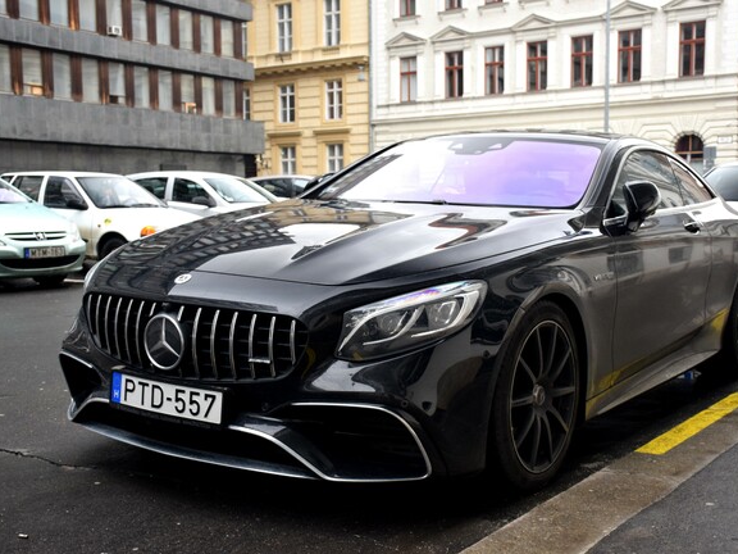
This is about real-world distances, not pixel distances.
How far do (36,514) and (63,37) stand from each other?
36673 millimetres

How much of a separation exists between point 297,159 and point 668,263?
46651mm

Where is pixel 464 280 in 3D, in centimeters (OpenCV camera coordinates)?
(32, 1, 340)

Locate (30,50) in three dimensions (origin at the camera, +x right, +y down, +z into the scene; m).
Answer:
(-12.32, -8.22, 36.57)

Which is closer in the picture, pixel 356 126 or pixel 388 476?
pixel 388 476

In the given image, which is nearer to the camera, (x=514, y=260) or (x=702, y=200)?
(x=514, y=260)

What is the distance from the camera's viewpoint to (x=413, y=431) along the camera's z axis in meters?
3.19

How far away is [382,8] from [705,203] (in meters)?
44.2

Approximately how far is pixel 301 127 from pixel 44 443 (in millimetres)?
47040

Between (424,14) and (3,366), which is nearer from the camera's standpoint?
(3,366)

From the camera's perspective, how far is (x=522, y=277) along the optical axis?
3.58m

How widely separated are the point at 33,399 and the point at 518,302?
304 centimetres

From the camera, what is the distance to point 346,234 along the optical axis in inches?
151

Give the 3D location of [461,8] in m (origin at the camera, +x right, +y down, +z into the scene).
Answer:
(4.25, -12.27, 45.73)

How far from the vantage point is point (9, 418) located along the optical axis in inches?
194

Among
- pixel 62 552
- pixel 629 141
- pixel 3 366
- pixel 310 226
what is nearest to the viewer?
pixel 62 552

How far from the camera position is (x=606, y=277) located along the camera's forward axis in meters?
4.11

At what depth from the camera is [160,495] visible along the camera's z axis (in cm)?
367

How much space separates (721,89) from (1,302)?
34.6 m

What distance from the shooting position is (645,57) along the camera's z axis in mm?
40827

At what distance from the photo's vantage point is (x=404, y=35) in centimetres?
4720

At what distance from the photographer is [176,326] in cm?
343

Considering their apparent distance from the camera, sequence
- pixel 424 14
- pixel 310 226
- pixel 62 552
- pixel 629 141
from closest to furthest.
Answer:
1. pixel 62 552
2. pixel 310 226
3. pixel 629 141
4. pixel 424 14
